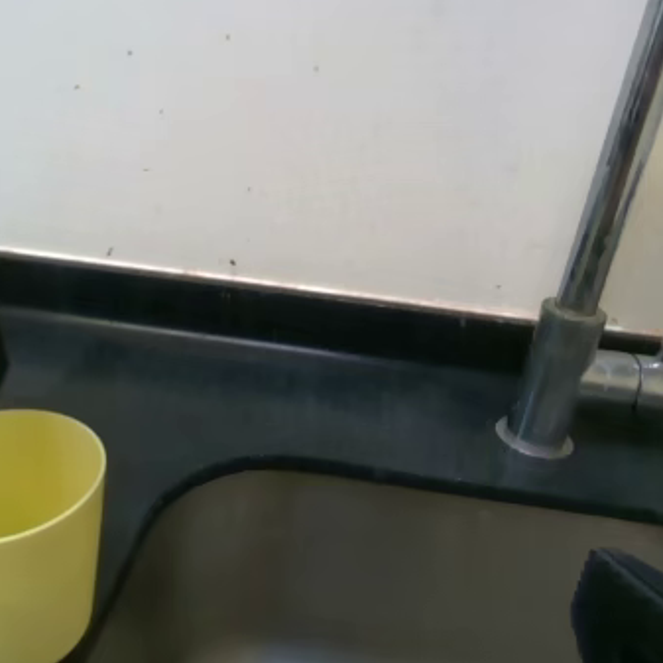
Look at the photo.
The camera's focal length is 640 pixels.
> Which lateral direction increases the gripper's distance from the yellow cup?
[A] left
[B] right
[B]
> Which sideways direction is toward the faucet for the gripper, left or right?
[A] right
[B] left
[A]
